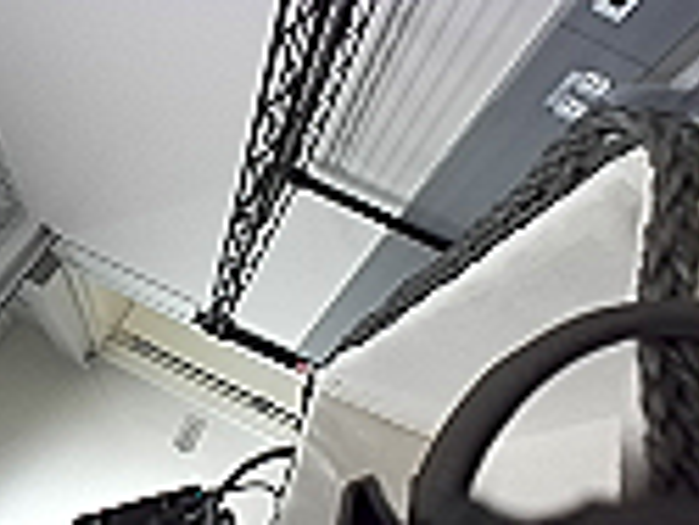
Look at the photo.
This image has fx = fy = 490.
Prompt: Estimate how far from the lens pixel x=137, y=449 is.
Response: 286.1 cm

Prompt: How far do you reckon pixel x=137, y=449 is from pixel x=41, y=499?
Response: 55.4 cm

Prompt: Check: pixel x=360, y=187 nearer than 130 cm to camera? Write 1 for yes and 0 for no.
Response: 1

